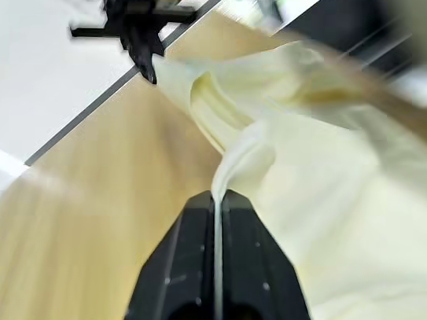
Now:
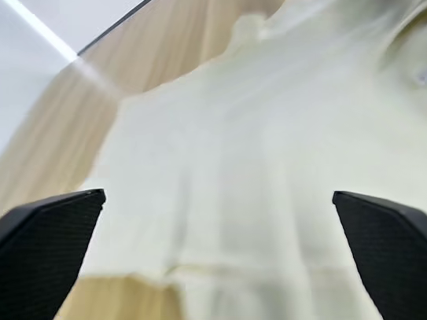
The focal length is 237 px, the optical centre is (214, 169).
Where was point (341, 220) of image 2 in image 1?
on the gripper
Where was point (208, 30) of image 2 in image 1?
[172, 152]
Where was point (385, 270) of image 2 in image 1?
on the gripper
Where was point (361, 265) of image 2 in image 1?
on the gripper
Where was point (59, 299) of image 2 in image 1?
on the gripper
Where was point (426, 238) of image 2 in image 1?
on the gripper
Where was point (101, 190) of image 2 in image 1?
on the gripper
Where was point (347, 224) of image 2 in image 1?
on the gripper
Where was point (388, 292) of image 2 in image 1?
on the gripper
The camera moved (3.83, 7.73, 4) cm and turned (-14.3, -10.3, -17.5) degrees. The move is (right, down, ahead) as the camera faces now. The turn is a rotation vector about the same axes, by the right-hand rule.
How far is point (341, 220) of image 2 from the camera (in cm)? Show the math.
In image 1: it moves with the camera, so can't triangulate
Depth by eye: about 9.1 cm
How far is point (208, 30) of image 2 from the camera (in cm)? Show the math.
In image 1: (172, 152)
Lens distortion: small
Without the rotation = (172, 152) rotated by (14.3, 10.3, 17.5) degrees = (230, 86)
Shift in y = 86 - 30 = 56 px
Pixels from centre = 86 - 169 = -83 px
Depth = (focal length * move down - pixels from centre * move ahead) / shift = (237 * 7.73 - (-83) * 4) / 56 = (1832.01 - (-332)) / 56 = 2164.01 / 56 = 38.6 cm
